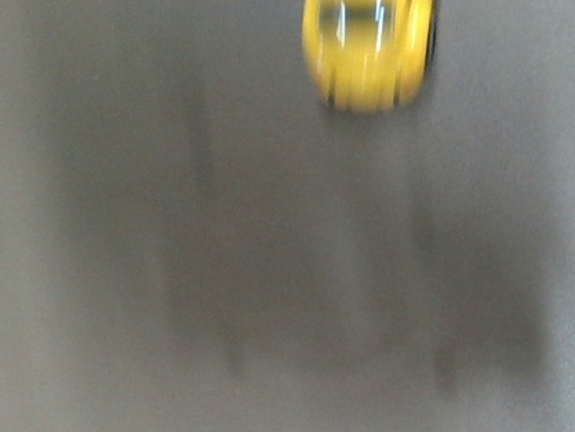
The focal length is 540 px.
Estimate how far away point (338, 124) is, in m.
0.201
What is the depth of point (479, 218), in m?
0.191
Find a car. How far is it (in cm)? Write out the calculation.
Pixel: (368, 22)
Endpoints: (302, 20), (430, 26)
Size in pixels = sqrt((430 - 302)^2 + (26 - 20)^2) = 128 px
Actual size: about 4.5 cm
Distance = focal length * actual size / size in pixels = 540 * 4.5 / 128 = 19.0 cm
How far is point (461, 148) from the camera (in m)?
0.190
